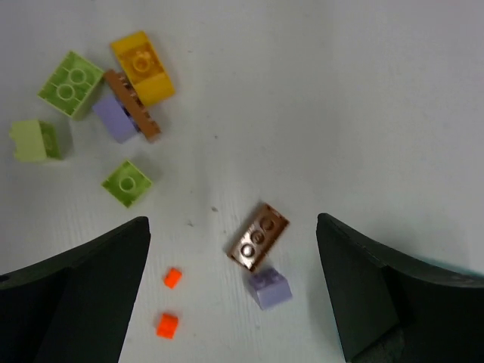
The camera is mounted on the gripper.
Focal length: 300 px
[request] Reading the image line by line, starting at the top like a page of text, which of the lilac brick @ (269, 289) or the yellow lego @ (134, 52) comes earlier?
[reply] the yellow lego
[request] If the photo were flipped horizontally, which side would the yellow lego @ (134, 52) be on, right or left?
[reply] right
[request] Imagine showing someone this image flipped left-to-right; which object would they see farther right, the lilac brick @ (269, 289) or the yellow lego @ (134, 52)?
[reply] the yellow lego
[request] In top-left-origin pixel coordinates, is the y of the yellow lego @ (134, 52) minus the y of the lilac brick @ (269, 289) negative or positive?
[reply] negative
